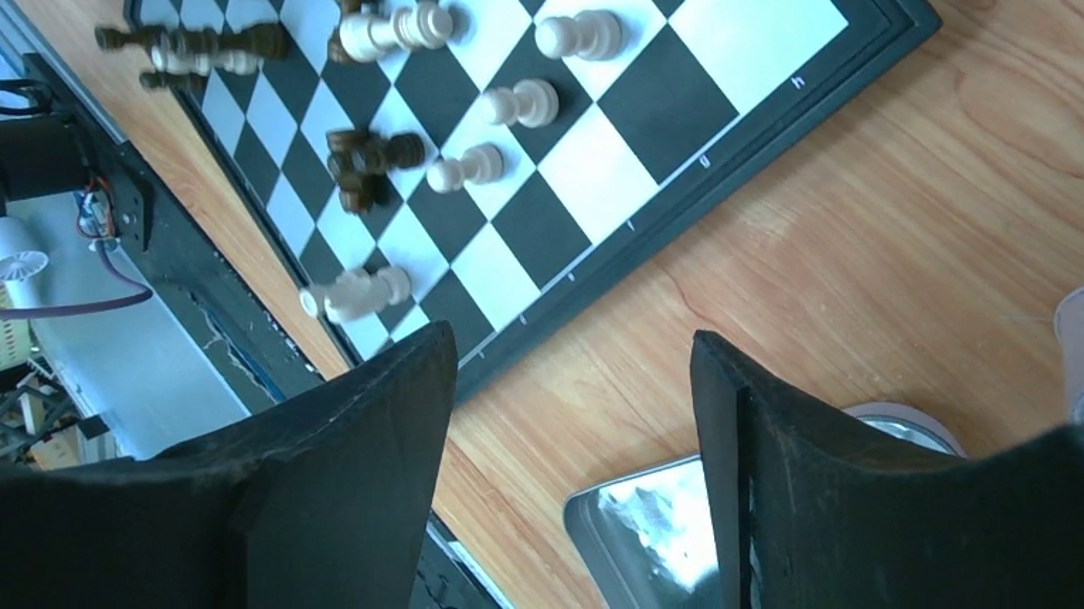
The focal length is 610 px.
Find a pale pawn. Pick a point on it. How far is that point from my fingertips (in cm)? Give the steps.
Where the fingertips would meet: pixel (570, 339), depth ≈ 14.9 cm
Pale pawn: pixel (478, 169), depth ≈ 22.7 cm
Ahead = object depth - fingertip depth = 22.7 - 14.9 = 7.8 cm
Right of the fingertips ≈ -3.8 cm
Down from the fingertips ≈ -5.4 cm
Straight-line distance = √(ahead² + right² + down²) = √(7.8² + (-3.8)² + (-5.4)²) = 10.2 cm
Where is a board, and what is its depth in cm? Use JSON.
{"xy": [770, 14], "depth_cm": 16.1}
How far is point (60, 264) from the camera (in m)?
0.692
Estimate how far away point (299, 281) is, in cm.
34.7
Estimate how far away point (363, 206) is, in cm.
28.1
